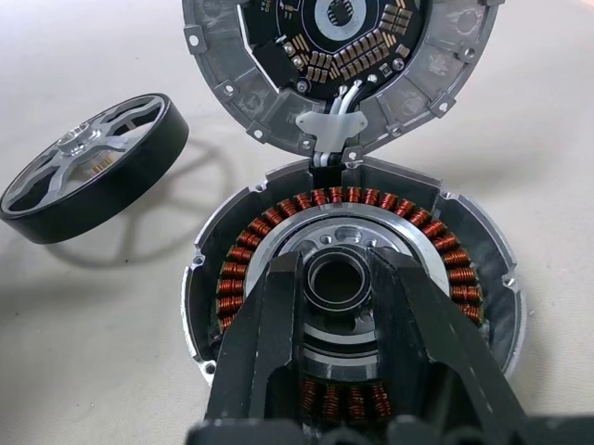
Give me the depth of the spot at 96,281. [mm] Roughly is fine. about 153 millimeters
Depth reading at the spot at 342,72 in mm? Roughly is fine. about 120 millimeters
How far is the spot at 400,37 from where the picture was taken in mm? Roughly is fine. about 115 millimeters
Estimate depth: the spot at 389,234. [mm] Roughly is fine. about 111 millimeters
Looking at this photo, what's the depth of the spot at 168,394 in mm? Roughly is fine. about 120 millimeters
